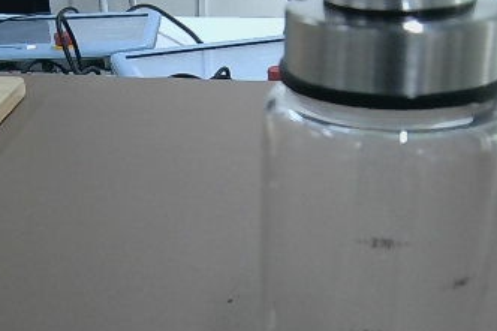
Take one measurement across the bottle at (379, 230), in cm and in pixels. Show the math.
Actual span ≈ 5.6 cm
Endpoints: (262, 208), (489, 251)
Span in pixels = sqrt((489 - 262)^2 + (251 - 208)^2) = 231 px
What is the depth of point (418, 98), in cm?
14.6
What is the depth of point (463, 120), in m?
0.149
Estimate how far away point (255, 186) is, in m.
0.446
